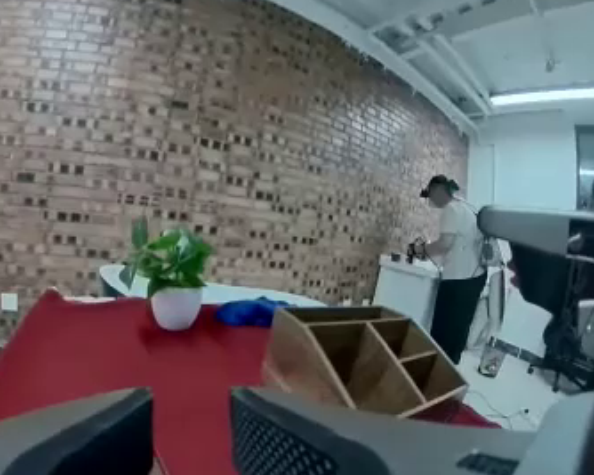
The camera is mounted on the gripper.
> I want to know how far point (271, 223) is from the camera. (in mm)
around 1883mm
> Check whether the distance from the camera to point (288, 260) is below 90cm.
no
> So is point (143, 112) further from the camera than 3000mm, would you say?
no
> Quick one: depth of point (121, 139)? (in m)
around 1.205m
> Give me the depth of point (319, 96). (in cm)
around 206.3cm
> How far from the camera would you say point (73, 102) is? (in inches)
around 40.0in
